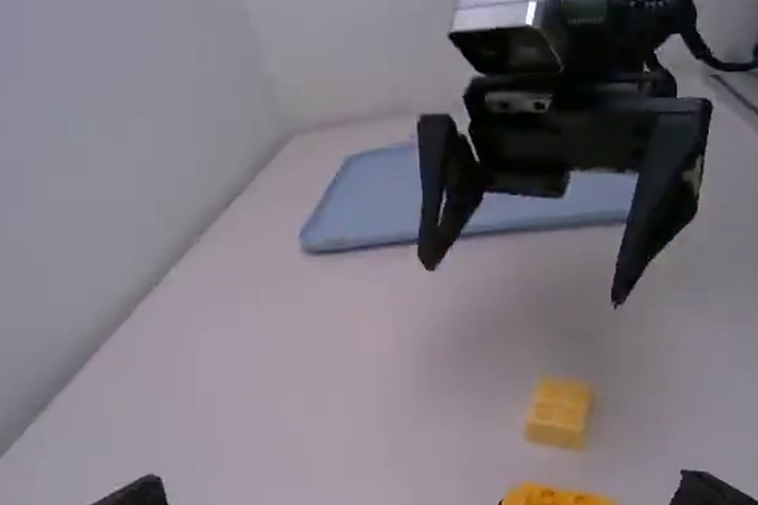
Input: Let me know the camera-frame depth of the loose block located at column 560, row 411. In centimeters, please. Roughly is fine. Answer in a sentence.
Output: The depth of the loose block located at column 560, row 411 is 31 centimeters.
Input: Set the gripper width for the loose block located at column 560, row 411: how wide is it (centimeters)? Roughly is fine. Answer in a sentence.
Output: The real-world width of the loose block located at column 560, row 411 is close to 3 centimeters.
